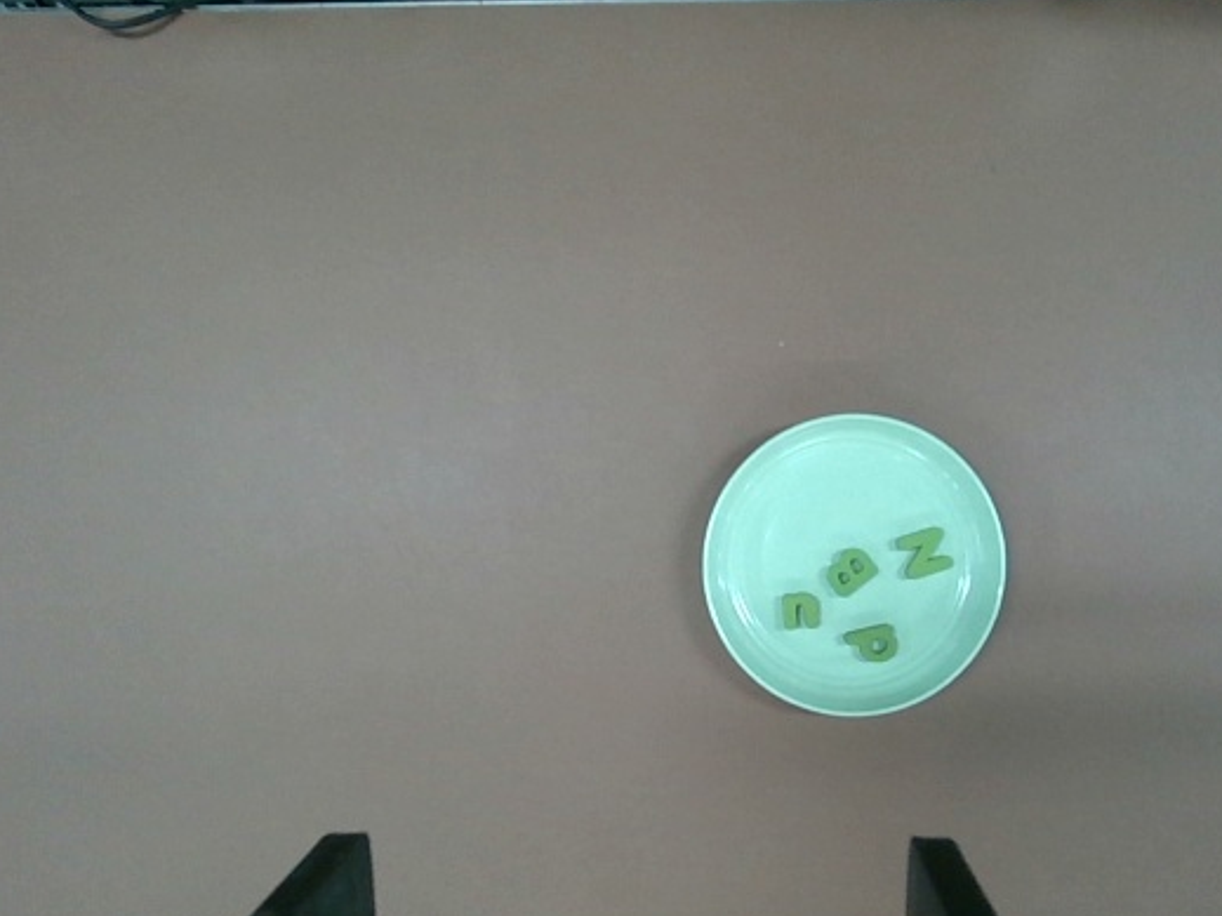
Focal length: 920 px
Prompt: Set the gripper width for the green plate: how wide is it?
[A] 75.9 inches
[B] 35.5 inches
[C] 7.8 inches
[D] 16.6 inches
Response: [C]

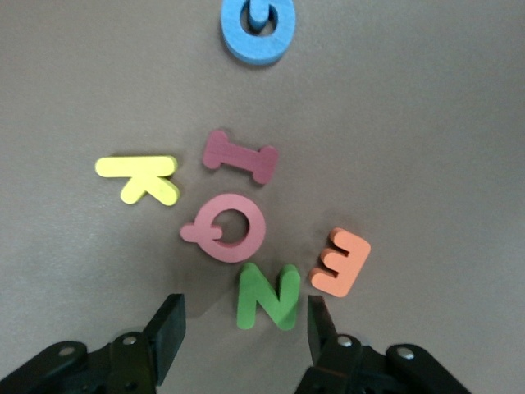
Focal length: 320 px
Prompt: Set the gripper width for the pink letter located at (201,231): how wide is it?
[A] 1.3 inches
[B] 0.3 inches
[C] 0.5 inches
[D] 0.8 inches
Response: [A]

